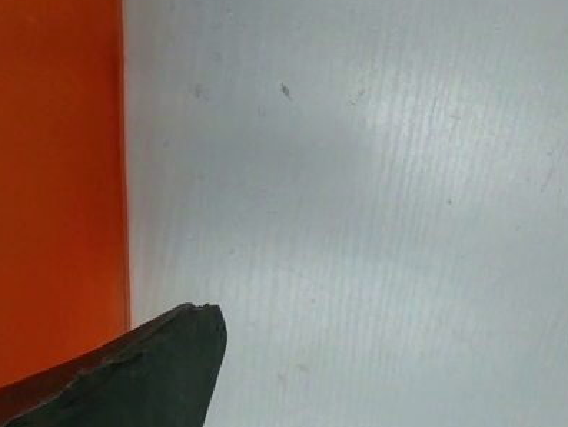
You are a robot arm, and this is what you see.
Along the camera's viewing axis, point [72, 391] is 96 millimeters out.
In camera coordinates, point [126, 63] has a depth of 254 millimeters.
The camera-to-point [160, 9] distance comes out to 250 millimeters.
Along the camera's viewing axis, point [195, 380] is 139 millimeters out.
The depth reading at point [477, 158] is 269 millimeters.
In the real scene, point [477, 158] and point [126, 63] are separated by 149 millimeters, point to point.
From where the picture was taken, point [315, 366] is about 292 millimeters away.
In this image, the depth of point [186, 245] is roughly 274 millimeters.
